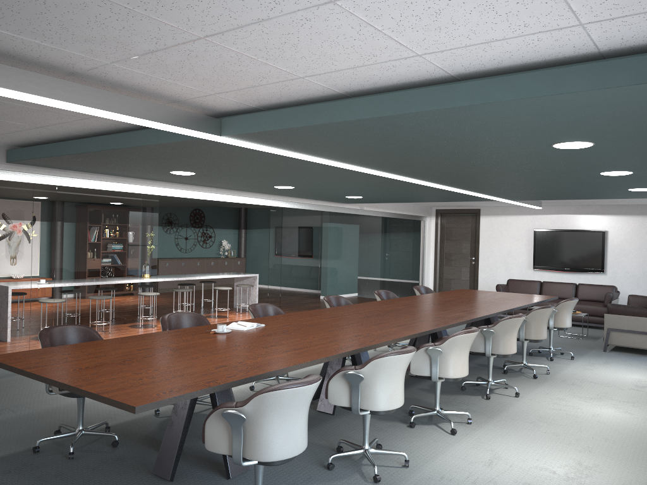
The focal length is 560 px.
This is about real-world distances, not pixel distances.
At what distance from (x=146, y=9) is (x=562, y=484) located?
10.8 feet

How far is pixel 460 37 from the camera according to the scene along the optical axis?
7.07 feet

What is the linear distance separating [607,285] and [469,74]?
28.1 feet

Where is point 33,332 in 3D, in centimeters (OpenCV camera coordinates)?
(-290, 90, 560)

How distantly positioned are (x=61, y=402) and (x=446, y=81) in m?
3.93

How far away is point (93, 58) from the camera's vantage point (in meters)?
2.54

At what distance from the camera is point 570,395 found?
527 centimetres

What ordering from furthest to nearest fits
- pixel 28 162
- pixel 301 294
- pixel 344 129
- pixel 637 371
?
pixel 301 294 > pixel 637 371 > pixel 28 162 > pixel 344 129

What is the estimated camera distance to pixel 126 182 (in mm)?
6305

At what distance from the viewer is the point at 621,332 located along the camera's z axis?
7424 millimetres

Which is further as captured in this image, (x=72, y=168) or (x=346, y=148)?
(x=72, y=168)

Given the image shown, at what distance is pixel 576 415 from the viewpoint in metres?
4.63

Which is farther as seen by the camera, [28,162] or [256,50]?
[28,162]

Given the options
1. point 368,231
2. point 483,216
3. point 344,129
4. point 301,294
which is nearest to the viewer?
point 344,129

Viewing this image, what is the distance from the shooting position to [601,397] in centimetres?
521

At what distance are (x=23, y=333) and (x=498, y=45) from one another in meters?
5.20

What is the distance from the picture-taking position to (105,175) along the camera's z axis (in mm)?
6095

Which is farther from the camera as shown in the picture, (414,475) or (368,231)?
(368,231)

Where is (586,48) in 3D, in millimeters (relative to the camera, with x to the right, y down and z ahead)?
(1048, -775, 2236)

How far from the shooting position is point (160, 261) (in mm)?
13422

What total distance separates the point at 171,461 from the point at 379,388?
49.7 inches

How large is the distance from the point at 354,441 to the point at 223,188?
4.35m

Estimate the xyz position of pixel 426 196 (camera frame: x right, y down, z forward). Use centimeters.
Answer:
(141, -64, 771)
